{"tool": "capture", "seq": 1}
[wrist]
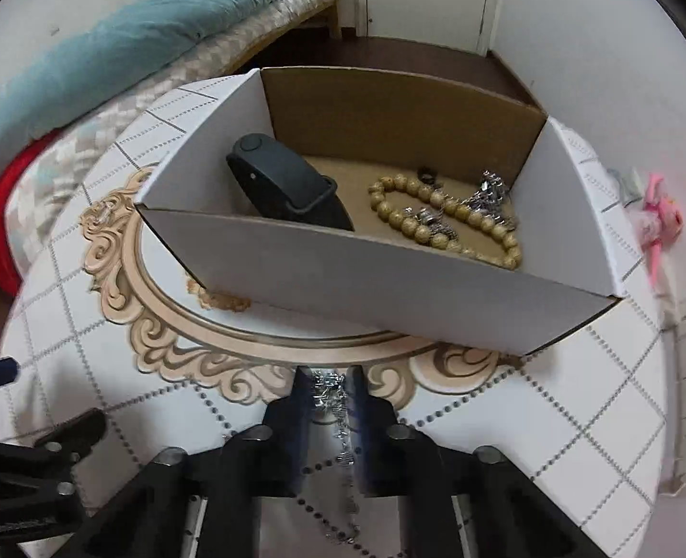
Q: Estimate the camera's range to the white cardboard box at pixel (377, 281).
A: Roughly 97 mm.
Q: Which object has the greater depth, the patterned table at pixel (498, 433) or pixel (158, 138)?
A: Pixel (158, 138).
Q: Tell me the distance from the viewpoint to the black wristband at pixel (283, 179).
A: Roughly 116 mm.
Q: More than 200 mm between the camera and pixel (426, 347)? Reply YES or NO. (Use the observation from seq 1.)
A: NO.
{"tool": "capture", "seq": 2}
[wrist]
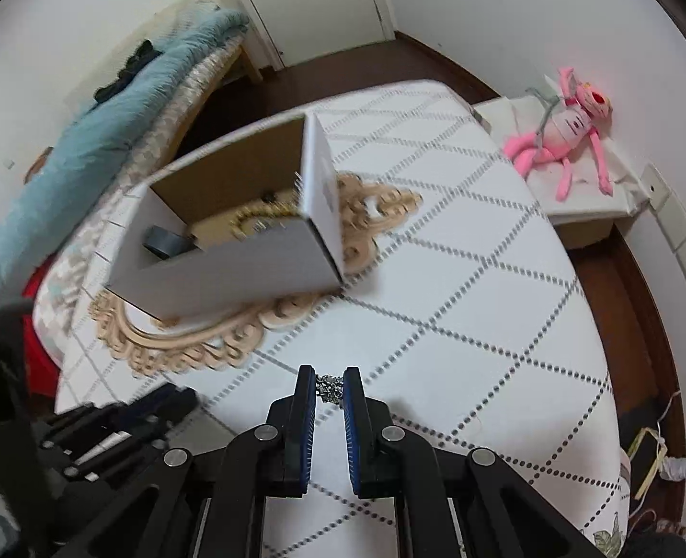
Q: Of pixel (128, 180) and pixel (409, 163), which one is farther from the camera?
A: Pixel (128, 180).
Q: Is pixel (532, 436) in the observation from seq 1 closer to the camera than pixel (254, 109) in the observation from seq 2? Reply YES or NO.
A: YES.
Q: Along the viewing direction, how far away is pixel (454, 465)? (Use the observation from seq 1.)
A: Roughly 67 mm.
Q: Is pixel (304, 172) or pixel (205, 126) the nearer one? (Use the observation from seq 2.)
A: Pixel (304, 172).
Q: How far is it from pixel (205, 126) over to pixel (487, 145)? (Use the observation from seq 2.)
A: Roughly 1887 mm.
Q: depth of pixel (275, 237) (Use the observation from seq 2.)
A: Roughly 153 mm.
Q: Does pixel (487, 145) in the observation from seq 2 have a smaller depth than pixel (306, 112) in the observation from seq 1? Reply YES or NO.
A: NO.
